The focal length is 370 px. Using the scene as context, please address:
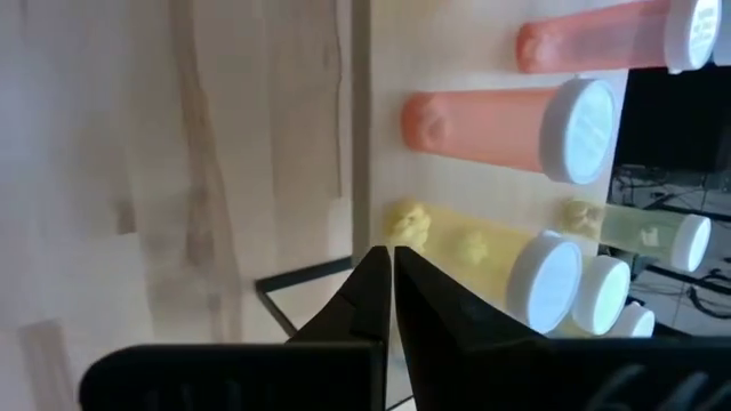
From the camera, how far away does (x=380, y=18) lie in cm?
12.2

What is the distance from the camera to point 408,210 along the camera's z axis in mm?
142

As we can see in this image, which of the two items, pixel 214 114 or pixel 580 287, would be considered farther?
pixel 214 114

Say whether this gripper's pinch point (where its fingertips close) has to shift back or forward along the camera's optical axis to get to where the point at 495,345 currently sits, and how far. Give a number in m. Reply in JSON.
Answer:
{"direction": "back", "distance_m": 0.053}

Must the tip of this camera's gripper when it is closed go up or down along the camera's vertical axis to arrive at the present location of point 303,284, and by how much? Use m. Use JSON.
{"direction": "down", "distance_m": 0.045}

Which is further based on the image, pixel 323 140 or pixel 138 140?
pixel 323 140

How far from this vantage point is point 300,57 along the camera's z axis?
259 millimetres

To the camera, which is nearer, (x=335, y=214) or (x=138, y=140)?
(x=138, y=140)

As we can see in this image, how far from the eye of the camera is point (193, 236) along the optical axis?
9.58 inches

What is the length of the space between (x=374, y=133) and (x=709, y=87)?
2.55 m

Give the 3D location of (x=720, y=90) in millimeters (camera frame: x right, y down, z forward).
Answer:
(1801, -577, 1857)

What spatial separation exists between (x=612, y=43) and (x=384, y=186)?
97 millimetres

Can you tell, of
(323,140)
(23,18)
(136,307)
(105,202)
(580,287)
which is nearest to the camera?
(580,287)

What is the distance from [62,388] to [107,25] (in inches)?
8.28

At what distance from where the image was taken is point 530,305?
0.10 metres

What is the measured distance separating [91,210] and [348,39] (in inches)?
8.01

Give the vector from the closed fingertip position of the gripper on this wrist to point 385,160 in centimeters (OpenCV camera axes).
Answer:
(-0.2, -3.5, 2.6)

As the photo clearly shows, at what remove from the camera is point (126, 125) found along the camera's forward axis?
0.21 meters

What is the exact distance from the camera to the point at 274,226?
275 mm

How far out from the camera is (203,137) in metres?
0.23

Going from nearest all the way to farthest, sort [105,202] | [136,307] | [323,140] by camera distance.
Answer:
[105,202], [136,307], [323,140]

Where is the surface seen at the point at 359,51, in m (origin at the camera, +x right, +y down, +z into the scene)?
(-0.001, -0.052, 0.126)

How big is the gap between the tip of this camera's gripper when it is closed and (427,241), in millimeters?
40

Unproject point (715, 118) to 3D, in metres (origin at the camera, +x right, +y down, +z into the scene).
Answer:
(1.808, -0.446, 1.886)

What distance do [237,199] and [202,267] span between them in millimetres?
52

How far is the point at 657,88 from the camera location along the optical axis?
203.4cm

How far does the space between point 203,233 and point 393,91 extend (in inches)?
6.86
